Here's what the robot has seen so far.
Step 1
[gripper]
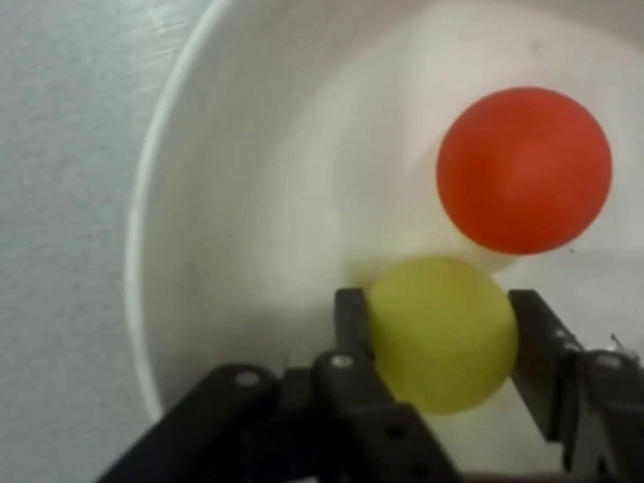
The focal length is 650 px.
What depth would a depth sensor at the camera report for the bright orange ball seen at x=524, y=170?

14.8cm

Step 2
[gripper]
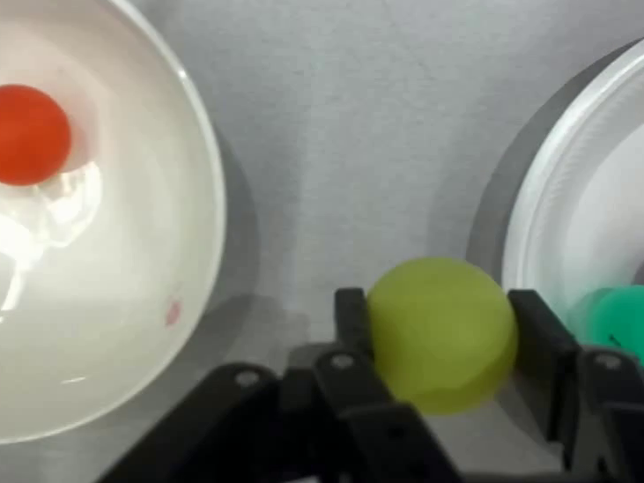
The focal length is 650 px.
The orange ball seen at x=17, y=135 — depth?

24.6cm

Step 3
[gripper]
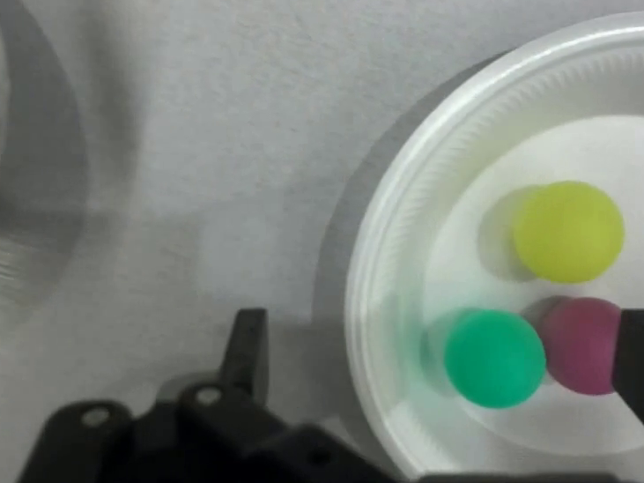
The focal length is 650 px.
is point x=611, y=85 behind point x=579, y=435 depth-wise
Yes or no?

No

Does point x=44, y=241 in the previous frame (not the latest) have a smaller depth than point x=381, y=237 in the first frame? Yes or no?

No

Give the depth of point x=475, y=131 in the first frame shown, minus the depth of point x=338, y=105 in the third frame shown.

-10.4cm

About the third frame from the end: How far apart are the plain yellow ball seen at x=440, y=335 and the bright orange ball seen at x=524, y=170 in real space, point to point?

4.2cm

